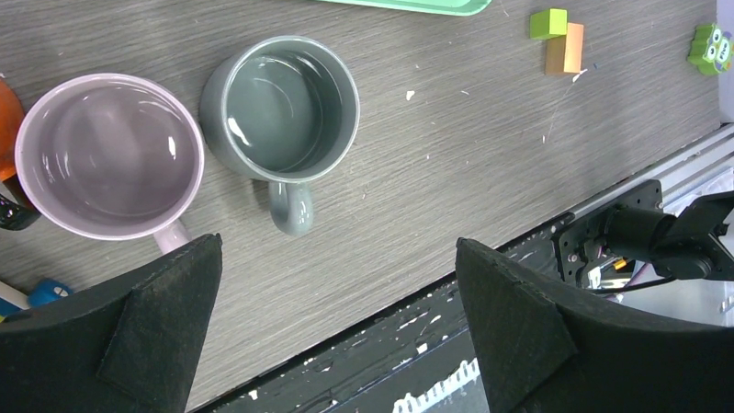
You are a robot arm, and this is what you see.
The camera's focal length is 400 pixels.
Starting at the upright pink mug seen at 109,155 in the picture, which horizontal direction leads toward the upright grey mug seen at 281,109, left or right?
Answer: right
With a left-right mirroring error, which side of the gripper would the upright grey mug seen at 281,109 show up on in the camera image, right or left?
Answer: right
